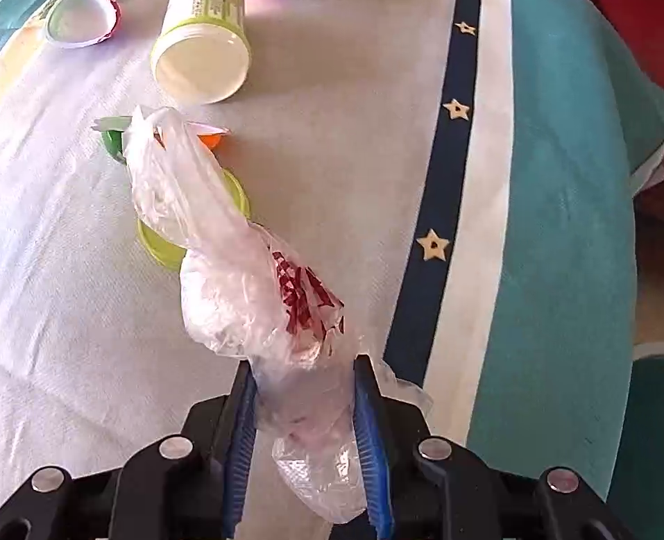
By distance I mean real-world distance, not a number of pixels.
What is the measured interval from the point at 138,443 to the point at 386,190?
6.66 inches

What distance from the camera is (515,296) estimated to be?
7.60 inches

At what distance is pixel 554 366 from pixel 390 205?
0.11m

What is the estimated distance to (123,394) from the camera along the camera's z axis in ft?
0.56

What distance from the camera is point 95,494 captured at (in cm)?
6.4

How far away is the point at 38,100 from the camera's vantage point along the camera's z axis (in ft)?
0.76

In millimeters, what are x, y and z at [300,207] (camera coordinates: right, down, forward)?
(-15, -31, 206)

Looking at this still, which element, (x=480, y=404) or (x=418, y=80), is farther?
(x=418, y=80)

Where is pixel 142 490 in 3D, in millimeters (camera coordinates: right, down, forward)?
(-32, 38, 61)

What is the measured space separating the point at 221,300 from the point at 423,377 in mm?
106

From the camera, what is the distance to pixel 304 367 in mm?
104

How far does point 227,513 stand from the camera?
0.07 m

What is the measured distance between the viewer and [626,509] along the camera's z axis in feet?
1.04

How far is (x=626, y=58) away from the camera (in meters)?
0.32

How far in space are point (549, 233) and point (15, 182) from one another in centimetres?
31.3

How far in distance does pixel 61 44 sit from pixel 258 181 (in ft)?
0.69

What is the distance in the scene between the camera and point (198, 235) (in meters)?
0.12

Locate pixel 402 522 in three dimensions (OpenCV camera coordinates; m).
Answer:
(0.013, 0.044, 0.064)

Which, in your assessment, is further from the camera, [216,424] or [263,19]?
[263,19]

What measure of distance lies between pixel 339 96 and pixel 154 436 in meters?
0.20

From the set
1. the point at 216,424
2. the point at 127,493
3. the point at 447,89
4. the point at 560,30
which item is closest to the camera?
the point at 127,493

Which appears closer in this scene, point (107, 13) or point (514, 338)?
point (514, 338)

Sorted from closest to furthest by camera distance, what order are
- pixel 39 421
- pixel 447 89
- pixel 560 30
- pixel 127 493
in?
pixel 127 493
pixel 39 421
pixel 447 89
pixel 560 30
